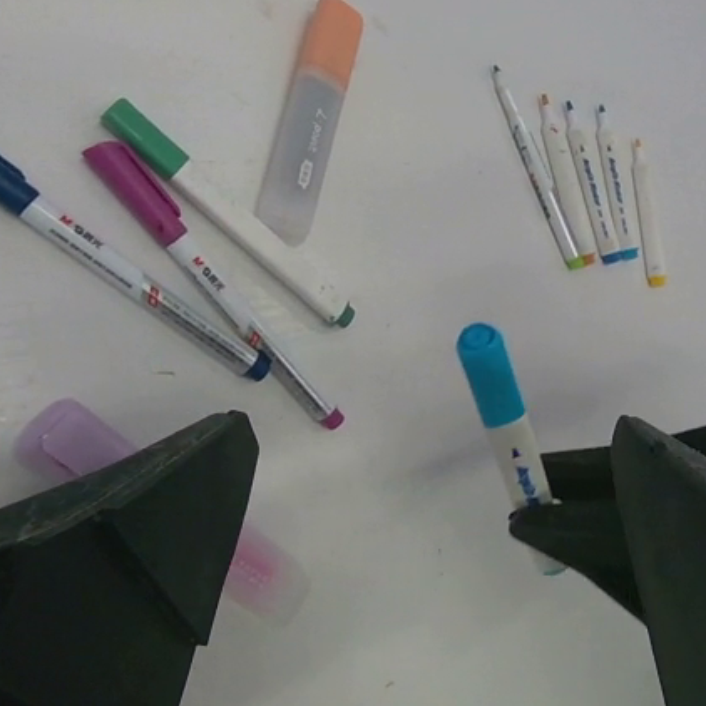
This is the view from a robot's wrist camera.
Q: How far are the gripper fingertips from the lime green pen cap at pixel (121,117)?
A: Around 6.8 inches, I'd say.
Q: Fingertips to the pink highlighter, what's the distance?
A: Roughly 5.0 inches.
